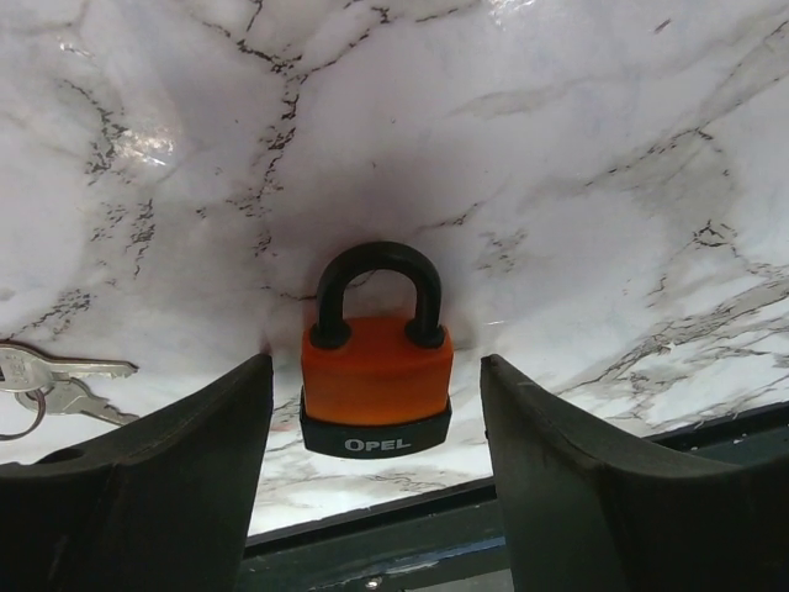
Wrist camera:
[request] If the orange padlock got shoved toward the key near (26,370), would it move to the right from the camera's view?
[1] no [2] yes
[reply] [1] no
[request] A curtain drawn across the picture starting from the left side would cover which first, the orange padlock or the key near (26,370)?
[1] the key [2] the orange padlock
[reply] [1] the key
